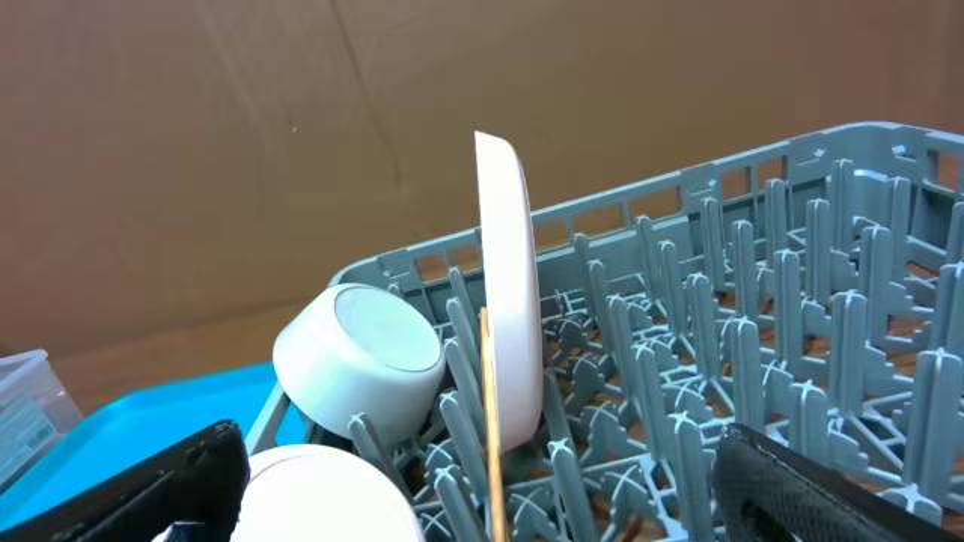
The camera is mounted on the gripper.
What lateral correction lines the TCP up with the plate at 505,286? For the plate at 505,286: 0.010 m to the right.
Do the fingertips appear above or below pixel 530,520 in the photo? In the photo, the fingertips are above pixel 530,520.
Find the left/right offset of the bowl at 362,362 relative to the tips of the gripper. Should be 0.071 m to the left.
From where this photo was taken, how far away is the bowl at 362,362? It's 0.294 m away.
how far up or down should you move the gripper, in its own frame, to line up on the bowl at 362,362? For the arm to point straight at the bowl at 362,362, its up/down shift in the end effector's frame is 0.102 m down.
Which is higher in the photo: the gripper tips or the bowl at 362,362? The bowl at 362,362 is higher in the photo.
